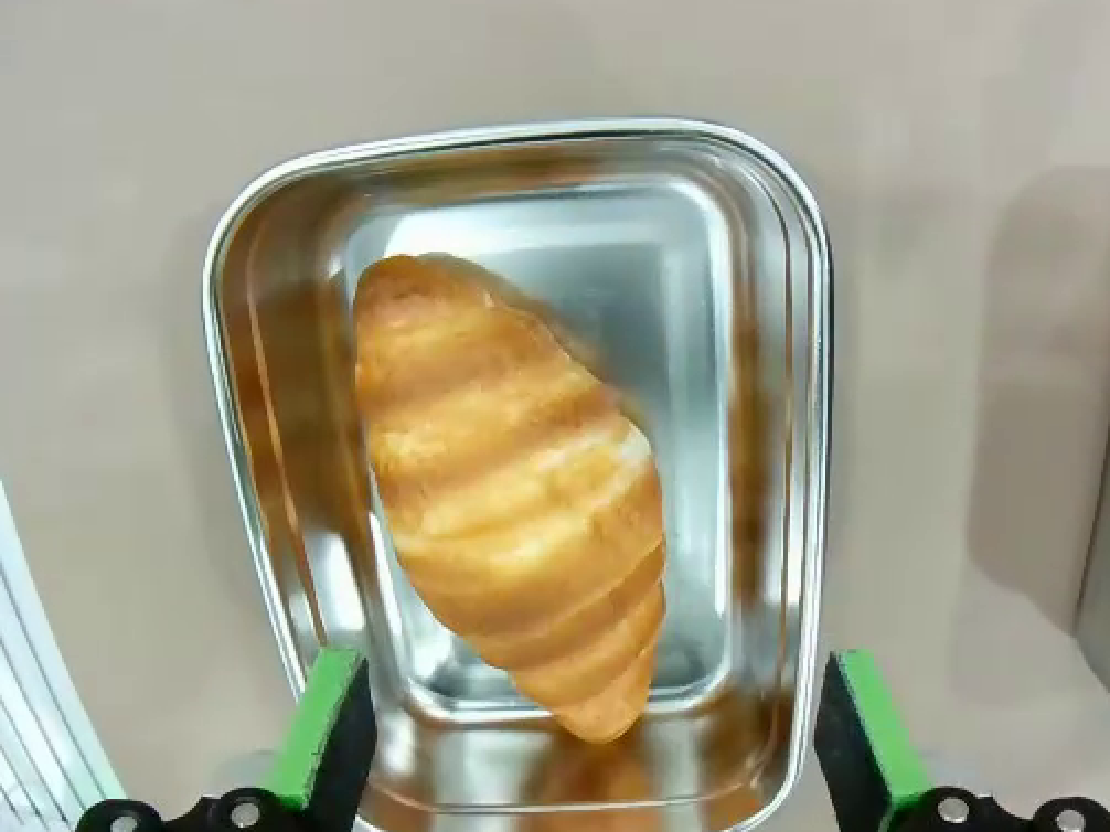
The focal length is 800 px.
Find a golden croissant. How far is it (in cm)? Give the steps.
Location: (515, 473)
Endpoints: (390, 529), (652, 457)
Size in the image = sqrt((652 - 390)**2 + (529 - 457)**2) = 272 px
True size ~ 6.6 cm
Depth = focal length * true size / size in the image = 800 * 6.6 / 272 = 19.4 cm
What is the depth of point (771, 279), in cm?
17.4
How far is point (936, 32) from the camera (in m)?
0.182
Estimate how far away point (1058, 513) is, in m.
0.230
